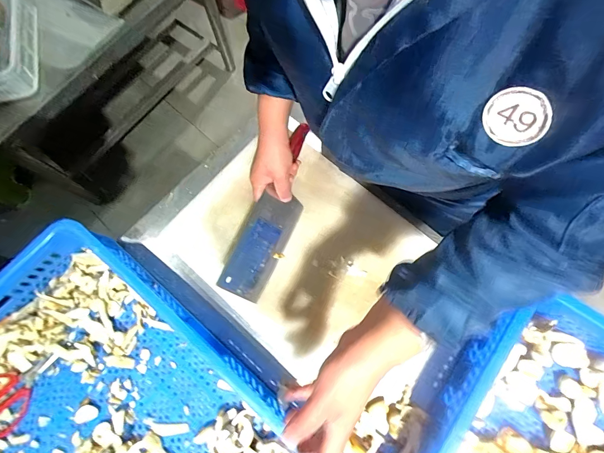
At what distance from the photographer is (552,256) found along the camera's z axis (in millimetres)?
266

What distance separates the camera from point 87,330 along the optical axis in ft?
1.793

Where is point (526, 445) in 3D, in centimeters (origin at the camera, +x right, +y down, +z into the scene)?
(32.4, 31.6, 46.7)

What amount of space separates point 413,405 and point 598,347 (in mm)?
293

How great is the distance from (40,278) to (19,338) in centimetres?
9.8

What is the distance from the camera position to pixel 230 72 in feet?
4.961

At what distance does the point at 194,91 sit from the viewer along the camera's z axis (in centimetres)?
143.0

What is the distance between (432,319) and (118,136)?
1.434 metres

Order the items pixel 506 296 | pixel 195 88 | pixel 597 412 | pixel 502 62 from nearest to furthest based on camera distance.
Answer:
pixel 502 62
pixel 506 296
pixel 597 412
pixel 195 88

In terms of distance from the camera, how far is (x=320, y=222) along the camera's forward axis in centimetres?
58.7

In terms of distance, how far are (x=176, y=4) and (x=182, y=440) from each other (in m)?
1.400

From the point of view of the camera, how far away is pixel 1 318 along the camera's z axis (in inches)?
21.12

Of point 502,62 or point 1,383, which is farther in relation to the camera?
point 1,383

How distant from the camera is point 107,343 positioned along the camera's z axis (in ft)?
1.762

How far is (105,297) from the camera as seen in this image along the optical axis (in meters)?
0.557

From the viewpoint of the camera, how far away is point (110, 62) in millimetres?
1156

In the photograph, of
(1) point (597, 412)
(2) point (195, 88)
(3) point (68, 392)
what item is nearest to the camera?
(1) point (597, 412)

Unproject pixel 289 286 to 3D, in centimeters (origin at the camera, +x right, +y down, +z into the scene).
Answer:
(-2.1, 10.3, 55.8)

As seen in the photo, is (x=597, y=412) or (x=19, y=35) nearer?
(x=597, y=412)

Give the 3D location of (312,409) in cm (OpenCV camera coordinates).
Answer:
(1.0, 17.2, 30.4)

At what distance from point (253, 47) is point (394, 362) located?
0.425 m

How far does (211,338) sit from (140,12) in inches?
45.11
